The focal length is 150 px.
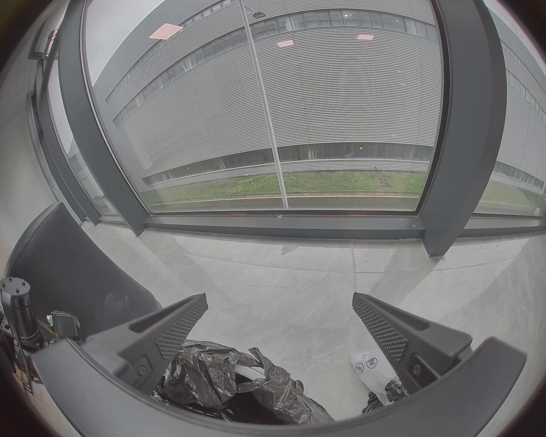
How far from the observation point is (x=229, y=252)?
54.5 cm

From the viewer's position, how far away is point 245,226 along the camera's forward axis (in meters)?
0.57

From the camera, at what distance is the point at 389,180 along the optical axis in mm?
400

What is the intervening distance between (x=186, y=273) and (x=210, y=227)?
8.32 inches

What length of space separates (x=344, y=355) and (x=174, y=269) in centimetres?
62.1

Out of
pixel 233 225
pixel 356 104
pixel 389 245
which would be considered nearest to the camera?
pixel 356 104

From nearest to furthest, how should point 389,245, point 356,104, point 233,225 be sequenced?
point 356,104 < point 389,245 < point 233,225

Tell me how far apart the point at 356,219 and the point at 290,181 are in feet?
0.83

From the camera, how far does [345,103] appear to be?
309mm

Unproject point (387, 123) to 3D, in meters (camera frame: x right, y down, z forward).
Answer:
(0.299, -0.251, 0.303)

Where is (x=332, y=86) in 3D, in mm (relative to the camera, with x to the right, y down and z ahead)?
(144, -323, 289)

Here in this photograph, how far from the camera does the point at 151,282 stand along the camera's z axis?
1.636ft

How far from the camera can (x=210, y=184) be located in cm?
59.0

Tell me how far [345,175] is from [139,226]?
114.3 centimetres

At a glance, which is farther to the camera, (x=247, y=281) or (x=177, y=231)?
(x=177, y=231)

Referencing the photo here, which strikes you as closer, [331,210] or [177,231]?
[331,210]

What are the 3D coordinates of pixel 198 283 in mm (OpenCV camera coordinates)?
(-252, 218, 465)

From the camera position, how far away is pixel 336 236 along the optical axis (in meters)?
0.48

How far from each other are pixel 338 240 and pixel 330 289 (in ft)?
0.56

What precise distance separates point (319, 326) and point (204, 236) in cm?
55.2

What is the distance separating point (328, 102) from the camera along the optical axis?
12.57 inches

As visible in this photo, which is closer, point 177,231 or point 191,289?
point 191,289

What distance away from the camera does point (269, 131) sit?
1.336ft
